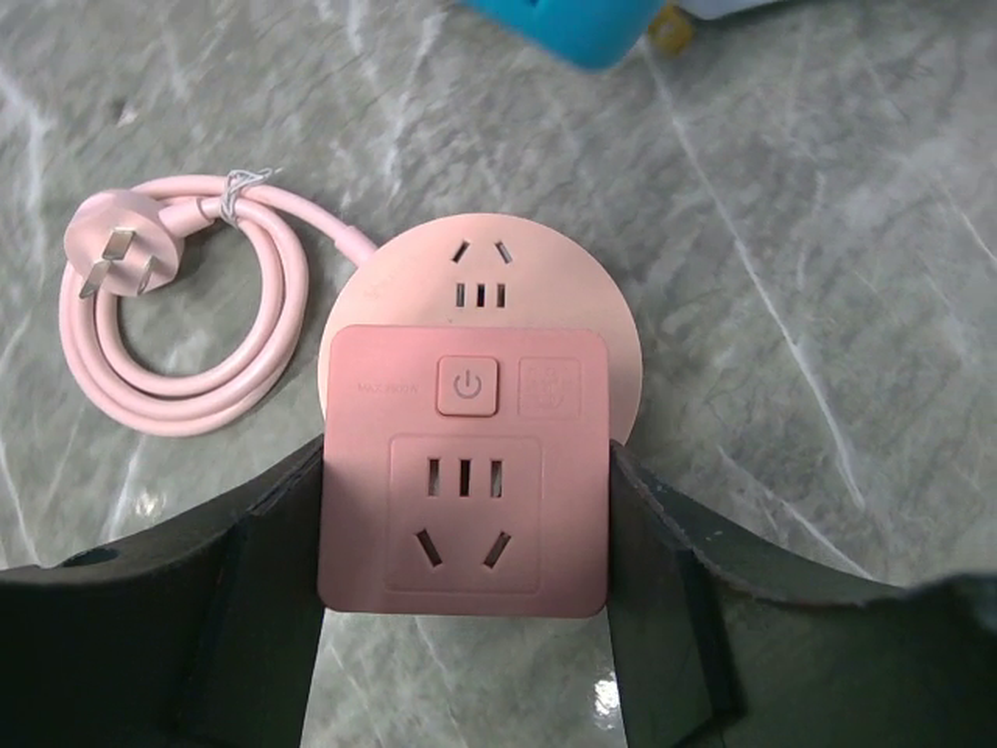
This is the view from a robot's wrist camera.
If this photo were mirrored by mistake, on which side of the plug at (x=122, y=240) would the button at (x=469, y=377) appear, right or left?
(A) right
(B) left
B
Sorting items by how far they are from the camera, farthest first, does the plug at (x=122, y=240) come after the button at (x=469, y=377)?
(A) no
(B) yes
A
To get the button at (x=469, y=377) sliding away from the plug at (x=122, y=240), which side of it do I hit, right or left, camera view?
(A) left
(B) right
A
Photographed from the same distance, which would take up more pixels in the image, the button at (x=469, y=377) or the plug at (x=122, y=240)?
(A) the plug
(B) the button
A
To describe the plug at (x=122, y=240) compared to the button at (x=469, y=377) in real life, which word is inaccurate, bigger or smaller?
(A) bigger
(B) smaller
B
